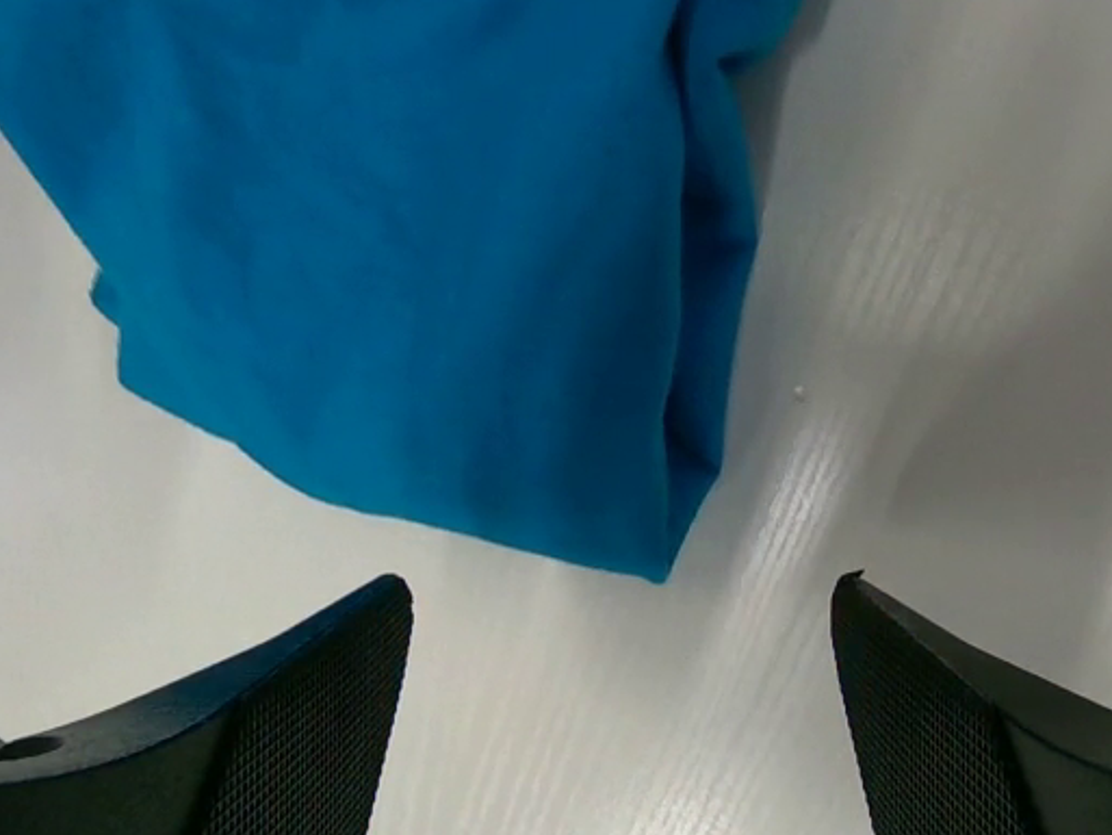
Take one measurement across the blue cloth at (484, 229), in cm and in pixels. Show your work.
Physical size ≈ 13.6 cm
Opposite edges: (14, 147), (746, 276)
Size in the image = √((746 - 14)² + (276 - 147)²) = 743 px
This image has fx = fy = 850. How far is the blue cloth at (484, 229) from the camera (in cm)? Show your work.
Distance = focal length × physical size / size in the image = 850 × 13.6 / 743 = 15.6 cm
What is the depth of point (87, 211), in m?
0.16
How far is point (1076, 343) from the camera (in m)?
0.14
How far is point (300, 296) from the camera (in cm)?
16.2
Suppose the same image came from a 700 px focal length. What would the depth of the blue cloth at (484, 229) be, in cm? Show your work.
Distance = focal length × physical size / size in the image = 700 × 13.6 / 743 = 12.8 cm
